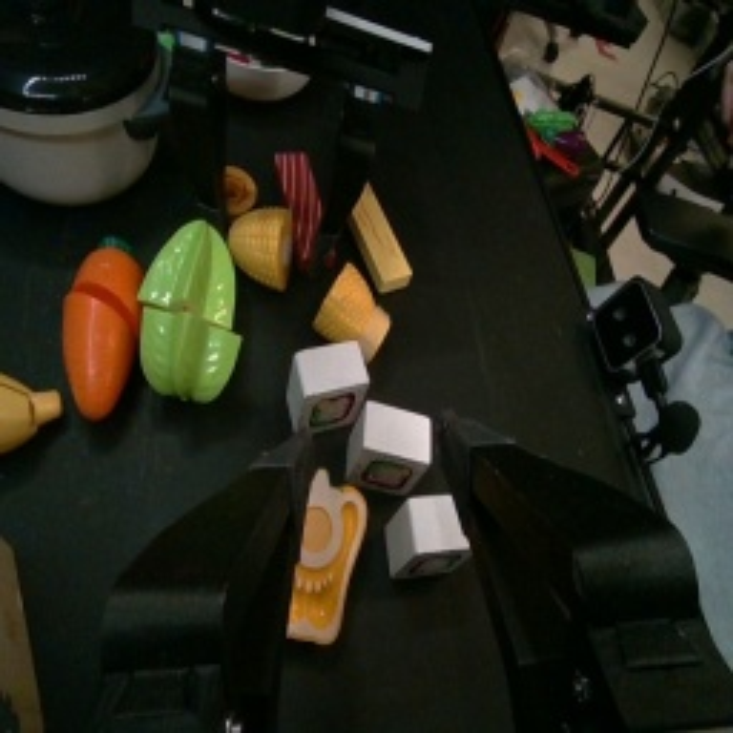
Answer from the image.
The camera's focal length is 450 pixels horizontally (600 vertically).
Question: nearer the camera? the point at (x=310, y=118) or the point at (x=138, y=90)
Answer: the point at (x=138, y=90)

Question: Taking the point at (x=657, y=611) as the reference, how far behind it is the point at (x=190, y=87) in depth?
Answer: 0.140 m

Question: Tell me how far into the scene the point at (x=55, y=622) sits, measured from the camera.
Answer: 0.192 m

